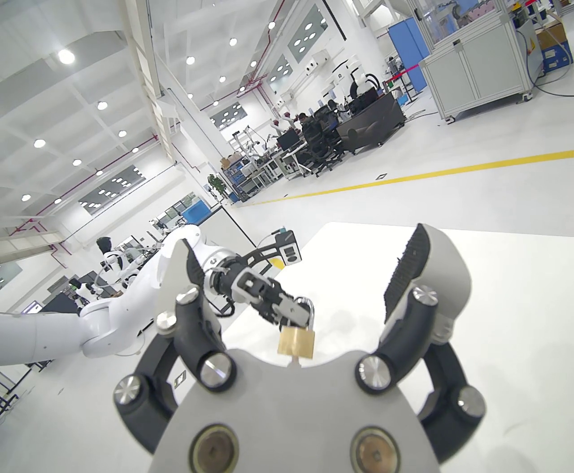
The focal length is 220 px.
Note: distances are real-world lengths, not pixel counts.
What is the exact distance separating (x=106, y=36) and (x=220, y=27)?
2592 mm

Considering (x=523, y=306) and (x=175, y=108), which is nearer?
(x=523, y=306)

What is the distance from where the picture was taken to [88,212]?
5.998m

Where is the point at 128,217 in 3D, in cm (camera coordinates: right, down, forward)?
(-503.9, -31.5, 623.9)

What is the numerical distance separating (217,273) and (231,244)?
210.9 cm

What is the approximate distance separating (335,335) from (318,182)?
166.59 inches

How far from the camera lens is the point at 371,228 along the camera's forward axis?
2.132ft

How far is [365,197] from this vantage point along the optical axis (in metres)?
2.510

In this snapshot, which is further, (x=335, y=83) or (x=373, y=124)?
(x=335, y=83)

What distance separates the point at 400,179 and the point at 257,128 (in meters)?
5.932

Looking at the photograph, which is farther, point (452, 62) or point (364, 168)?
point (364, 168)

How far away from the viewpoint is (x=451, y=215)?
1.448 metres

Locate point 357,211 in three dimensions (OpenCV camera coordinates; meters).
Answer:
(0.731, -0.184, 2.386)

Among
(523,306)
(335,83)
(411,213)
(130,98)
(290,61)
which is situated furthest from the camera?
(290,61)

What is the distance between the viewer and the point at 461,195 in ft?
5.027

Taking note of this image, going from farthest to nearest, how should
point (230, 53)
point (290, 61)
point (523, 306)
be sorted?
point (290, 61) → point (230, 53) → point (523, 306)

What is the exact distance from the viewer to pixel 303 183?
5.273 metres

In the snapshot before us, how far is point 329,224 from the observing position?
0.847m

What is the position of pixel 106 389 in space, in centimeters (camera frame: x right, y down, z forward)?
(-244.0, 211.1, 245.4)

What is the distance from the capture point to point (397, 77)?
18.240 feet

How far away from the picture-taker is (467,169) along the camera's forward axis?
1.725 metres

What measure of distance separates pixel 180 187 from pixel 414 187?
22.363 ft

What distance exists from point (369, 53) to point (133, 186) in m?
7.978
